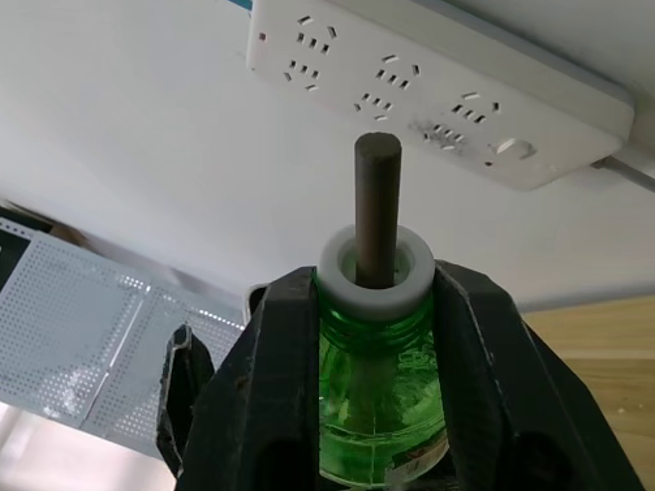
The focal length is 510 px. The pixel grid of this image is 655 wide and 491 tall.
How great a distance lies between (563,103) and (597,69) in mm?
28

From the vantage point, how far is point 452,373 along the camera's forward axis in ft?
0.260

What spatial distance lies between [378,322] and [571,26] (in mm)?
187

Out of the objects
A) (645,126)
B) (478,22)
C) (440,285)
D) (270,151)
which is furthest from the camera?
(270,151)

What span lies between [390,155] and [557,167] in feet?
0.694

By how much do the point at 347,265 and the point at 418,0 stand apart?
0.508 ft

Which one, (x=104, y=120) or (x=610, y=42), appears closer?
(x=610, y=42)

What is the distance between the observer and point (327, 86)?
0.249 m

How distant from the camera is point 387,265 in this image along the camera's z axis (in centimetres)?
8.9

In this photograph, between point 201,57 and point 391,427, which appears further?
point 201,57

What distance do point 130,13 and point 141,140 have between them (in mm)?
183

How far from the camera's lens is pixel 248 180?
471mm

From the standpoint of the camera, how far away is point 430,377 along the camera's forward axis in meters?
0.097

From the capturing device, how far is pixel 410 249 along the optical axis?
9.3 centimetres

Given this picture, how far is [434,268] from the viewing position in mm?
92

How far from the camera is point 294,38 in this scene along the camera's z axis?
226mm

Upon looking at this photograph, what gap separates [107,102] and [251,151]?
0.129 meters

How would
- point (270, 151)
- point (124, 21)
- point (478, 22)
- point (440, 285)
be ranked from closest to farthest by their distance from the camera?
point (440, 285)
point (478, 22)
point (124, 21)
point (270, 151)

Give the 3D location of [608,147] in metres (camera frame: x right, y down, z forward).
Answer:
(0.130, -0.045, 0.230)

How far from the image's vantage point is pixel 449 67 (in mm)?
213

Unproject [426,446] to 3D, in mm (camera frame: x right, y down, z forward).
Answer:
(21, 42, 107)

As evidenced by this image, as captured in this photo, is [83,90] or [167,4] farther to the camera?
[83,90]

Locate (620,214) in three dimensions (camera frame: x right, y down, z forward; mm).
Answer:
(192, -20, 328)
